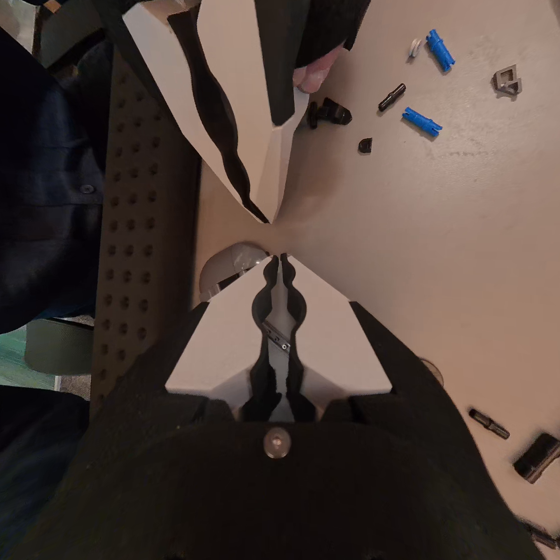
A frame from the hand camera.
Input: How far is pixel (100, 93) from where the picture was taken? Use mm.
Output: I'd say 342mm.
Input: is pixel (201, 127) behind pixel (313, 187) depth-wise
Output: no
Input: Identify the one closer to the camera: pixel (523, 12) or pixel (8, 124).
Output: That would be pixel (523, 12).
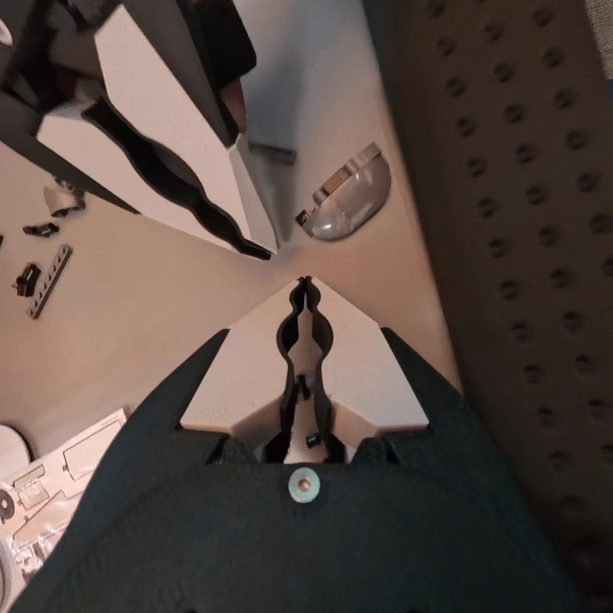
Input: How far is pixel (406, 383) from where the picture was taken? Use mm.
Output: I'd say 74mm.
Input: is pixel (242, 596) behind pixel (131, 410) depth-wise
Output: no
Input: Identify the one closer to the camera: pixel (408, 140) or pixel (109, 421).
Output: That would be pixel (408, 140).
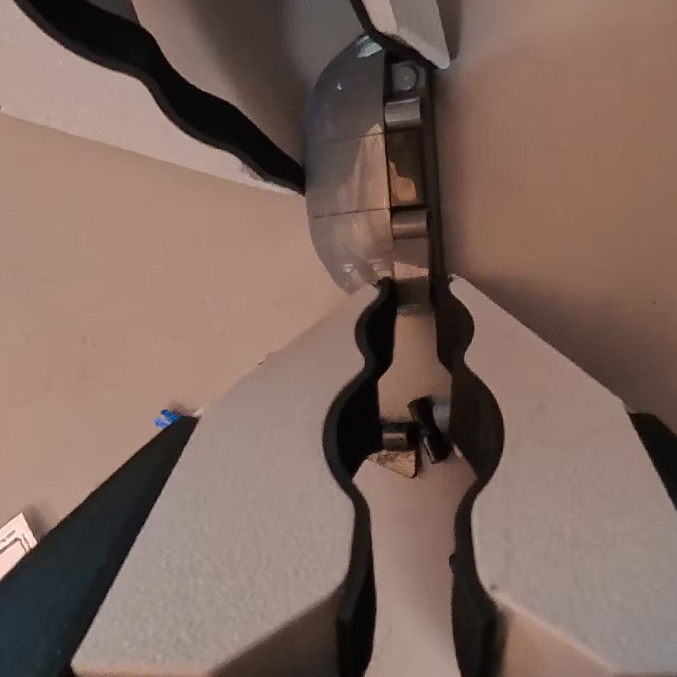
Input: How far is pixel (42, 369) from where the picture was taken? Use mm.
Output: I'd say 216mm.
Input: is pixel (29, 416) behind pixel (473, 149) depth-wise
Output: yes
Input: Identify the one closer to the camera: pixel (188, 513) or pixel (58, 50).
Output: That would be pixel (188, 513).
